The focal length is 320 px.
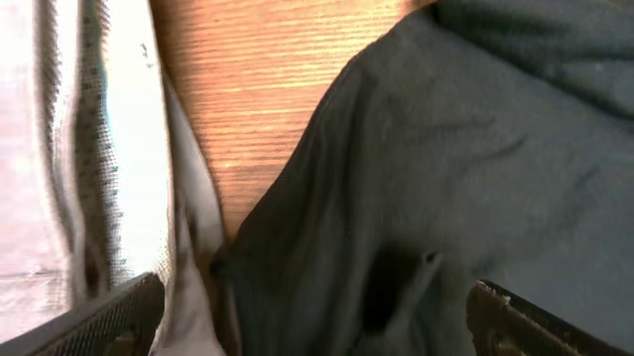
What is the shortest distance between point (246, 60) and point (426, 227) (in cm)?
13.1

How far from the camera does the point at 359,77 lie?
6.63 inches

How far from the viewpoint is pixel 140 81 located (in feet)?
0.427

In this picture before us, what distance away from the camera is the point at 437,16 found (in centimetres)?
16.7

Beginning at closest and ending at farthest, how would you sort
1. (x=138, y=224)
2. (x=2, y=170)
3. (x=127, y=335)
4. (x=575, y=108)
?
(x=127, y=335), (x=2, y=170), (x=138, y=224), (x=575, y=108)

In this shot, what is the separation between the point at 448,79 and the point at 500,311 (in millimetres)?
121

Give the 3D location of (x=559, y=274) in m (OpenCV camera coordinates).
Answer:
(0.115, 0.046, 0.152)

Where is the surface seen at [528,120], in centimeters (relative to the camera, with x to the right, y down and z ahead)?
(10.4, -2.9, 15.8)

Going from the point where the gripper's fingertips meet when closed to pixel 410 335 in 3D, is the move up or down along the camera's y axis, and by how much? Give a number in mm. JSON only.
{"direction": "down", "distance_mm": 44}

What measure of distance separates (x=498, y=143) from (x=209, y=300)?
0.163m

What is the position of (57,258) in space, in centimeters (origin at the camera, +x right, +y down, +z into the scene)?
(-8.7, 2.7, 10.6)

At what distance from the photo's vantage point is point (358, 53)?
170 mm

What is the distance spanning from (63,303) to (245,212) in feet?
0.273

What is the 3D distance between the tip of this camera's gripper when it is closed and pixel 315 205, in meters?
0.075

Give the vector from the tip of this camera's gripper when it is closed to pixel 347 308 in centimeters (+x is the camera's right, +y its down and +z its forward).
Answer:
(1.5, 3.1, 6.6)

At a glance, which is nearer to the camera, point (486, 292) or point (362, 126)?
point (486, 292)

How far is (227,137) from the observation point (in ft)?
0.574

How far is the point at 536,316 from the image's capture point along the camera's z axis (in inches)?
2.74

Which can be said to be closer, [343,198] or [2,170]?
[2,170]

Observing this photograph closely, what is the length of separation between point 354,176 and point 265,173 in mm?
47

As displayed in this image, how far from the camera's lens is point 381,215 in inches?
6.43

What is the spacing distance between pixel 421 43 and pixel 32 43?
16.2 cm

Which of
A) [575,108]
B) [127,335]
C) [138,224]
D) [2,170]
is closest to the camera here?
[127,335]

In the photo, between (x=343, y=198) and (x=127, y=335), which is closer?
(x=127, y=335)

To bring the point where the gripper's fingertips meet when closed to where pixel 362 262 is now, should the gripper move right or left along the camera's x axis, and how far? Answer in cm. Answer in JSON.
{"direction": "right", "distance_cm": 2.3}

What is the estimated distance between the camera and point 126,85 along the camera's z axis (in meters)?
0.129

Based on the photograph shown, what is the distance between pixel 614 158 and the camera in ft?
0.502
